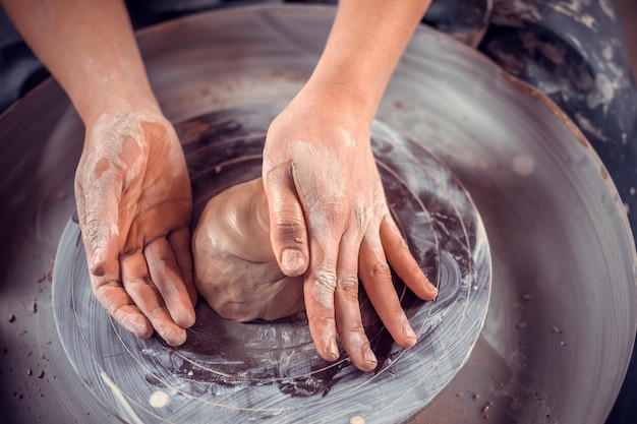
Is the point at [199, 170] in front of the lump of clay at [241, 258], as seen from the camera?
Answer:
no
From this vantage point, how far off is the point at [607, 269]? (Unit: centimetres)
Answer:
Roughly 56.4 centimetres.
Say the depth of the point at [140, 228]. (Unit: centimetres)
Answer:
About 54.8 centimetres from the camera.
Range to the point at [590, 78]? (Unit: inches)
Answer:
The depth is 25.7 inches.
